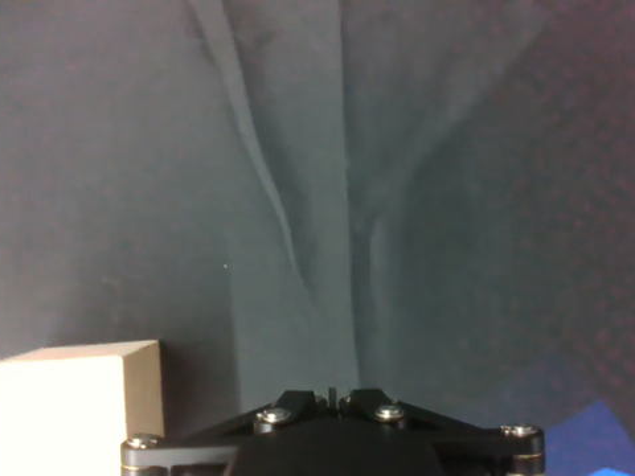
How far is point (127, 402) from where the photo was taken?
0.26 meters

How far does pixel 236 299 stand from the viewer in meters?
0.31

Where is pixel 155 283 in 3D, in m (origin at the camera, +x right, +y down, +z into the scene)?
(-0.083, 0.023, 0.312)

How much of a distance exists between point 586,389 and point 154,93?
273 millimetres

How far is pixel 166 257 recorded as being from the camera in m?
0.31

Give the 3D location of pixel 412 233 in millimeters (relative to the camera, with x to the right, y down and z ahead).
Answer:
(50, -2, 311)

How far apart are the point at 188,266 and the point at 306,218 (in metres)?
0.07

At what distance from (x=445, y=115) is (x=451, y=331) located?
11.4 centimetres

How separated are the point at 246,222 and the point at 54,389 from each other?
0.382 feet

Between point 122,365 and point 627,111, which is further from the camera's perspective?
point 627,111

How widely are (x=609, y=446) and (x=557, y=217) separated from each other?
0.12m

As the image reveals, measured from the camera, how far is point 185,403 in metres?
0.31

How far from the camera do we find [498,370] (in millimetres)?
307

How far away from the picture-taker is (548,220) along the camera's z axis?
310 millimetres

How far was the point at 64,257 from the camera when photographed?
313 millimetres

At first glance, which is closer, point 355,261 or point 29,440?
point 29,440

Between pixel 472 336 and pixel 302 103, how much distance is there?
151mm

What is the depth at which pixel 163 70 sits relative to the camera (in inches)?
12.50

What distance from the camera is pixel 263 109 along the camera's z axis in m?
0.32

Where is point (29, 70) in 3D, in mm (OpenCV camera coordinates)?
(-149, -87, 319)
